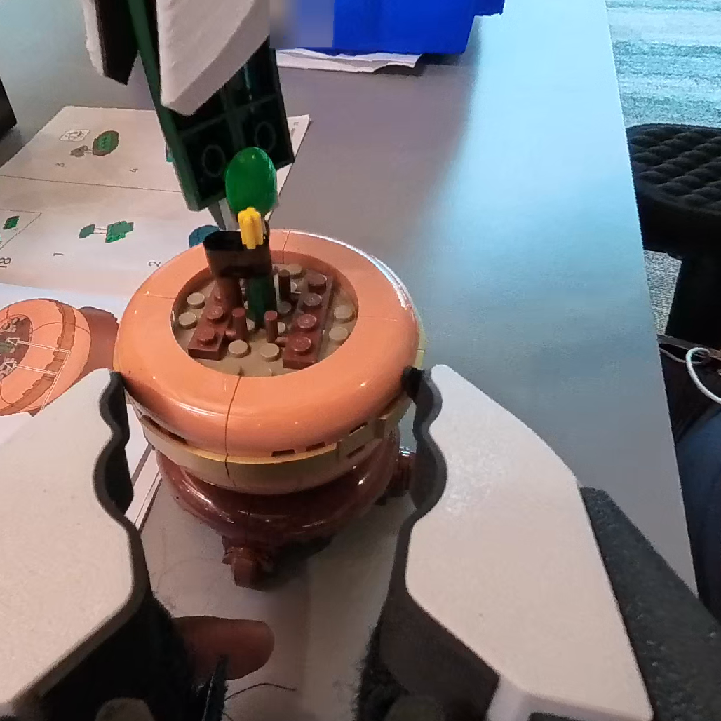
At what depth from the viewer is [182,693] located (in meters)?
0.101

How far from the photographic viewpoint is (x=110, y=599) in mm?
66

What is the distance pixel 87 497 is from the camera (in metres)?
0.080

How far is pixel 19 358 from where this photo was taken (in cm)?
21.1

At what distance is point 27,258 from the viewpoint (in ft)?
0.840

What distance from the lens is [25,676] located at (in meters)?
0.055

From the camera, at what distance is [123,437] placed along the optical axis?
0.369ft

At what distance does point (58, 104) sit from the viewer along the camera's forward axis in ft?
1.263
